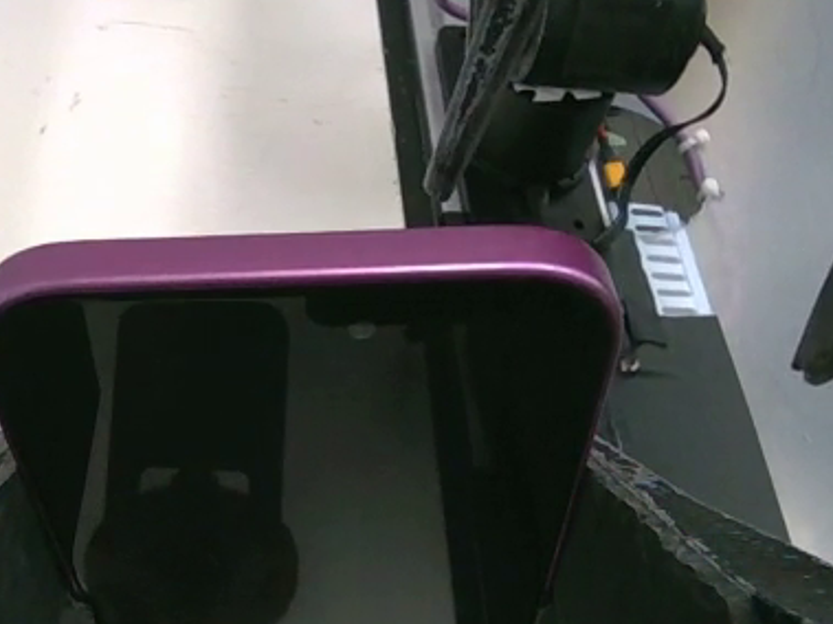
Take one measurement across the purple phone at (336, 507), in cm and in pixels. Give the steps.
True size: about 6.7 cm
Edge pixels: (45, 519), (572, 498)
Size in the image = sqrt((572 - 45)^2 + (519 - 498)^2) = 527 px
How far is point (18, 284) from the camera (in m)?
0.100
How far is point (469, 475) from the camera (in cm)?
11.7
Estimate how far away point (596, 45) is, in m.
0.384
